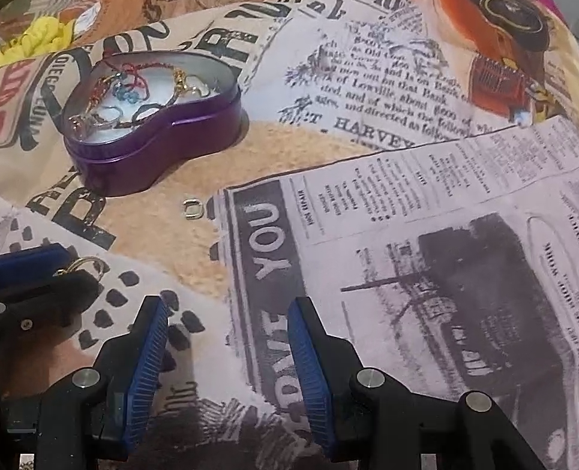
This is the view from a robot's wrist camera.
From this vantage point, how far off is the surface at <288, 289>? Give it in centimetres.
15.1 cm
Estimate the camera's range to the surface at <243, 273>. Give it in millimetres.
155 mm
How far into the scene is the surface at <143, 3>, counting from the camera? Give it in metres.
0.457 m
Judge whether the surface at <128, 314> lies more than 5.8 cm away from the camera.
yes
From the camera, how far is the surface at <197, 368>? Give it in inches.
4.9 in
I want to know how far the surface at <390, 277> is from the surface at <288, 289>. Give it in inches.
1.8 in
